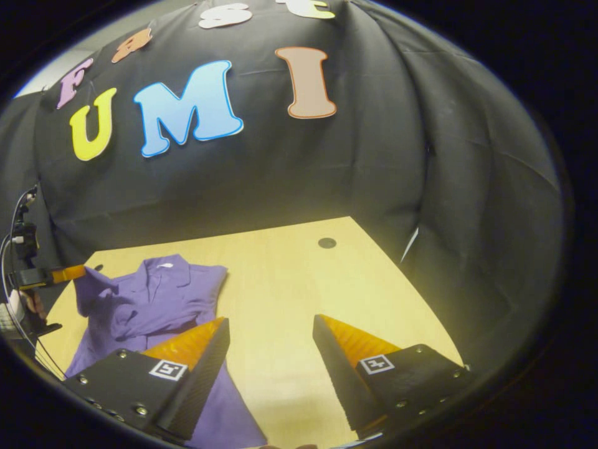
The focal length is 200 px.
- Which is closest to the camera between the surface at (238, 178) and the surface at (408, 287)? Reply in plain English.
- Of the two, the surface at (238, 178) and the surface at (408, 287), the one nearest the camera is the surface at (408, 287).
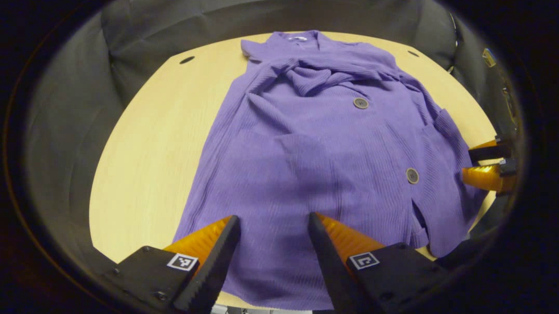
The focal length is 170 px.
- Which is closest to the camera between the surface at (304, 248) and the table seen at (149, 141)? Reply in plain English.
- Of the two, the surface at (304, 248) and the table seen at (149, 141), the one nearest the camera is the surface at (304, 248).
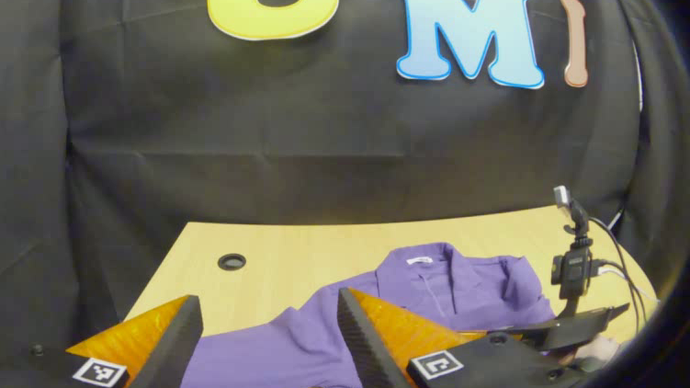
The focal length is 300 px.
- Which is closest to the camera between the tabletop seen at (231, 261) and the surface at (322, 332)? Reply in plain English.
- Of the two, the tabletop seen at (231, 261) and the surface at (322, 332), the one nearest the camera is the surface at (322, 332).
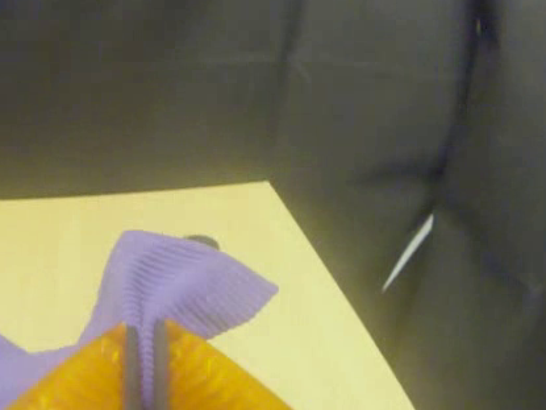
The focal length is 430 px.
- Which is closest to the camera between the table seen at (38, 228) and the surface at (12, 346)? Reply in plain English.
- Of the two, the table seen at (38, 228) and the surface at (12, 346), the one nearest the camera is the surface at (12, 346).
